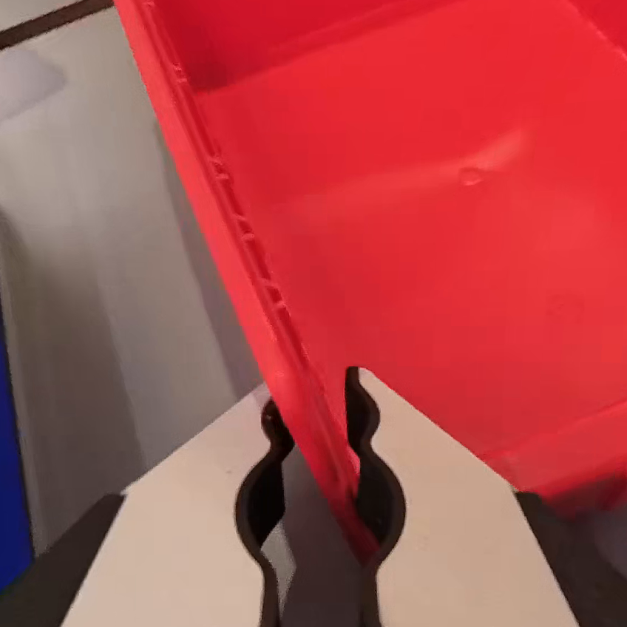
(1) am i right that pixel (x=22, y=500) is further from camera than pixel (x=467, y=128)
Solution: Nope
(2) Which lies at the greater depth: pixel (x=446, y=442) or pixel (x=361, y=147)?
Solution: pixel (x=361, y=147)
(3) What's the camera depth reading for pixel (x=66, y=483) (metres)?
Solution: 0.206
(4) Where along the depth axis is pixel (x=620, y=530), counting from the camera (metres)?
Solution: 0.164
